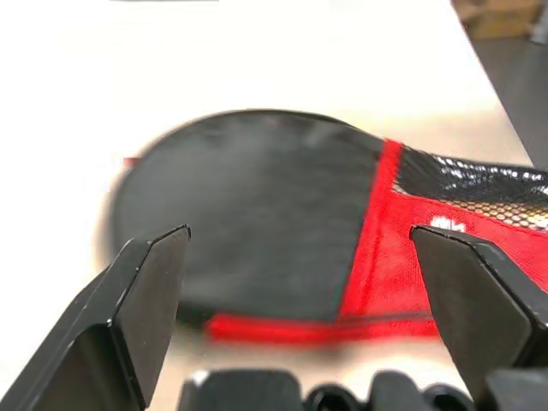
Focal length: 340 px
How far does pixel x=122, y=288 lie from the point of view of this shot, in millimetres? 64
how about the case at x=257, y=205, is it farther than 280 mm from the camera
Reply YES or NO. NO.
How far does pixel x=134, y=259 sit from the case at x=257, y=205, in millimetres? 136
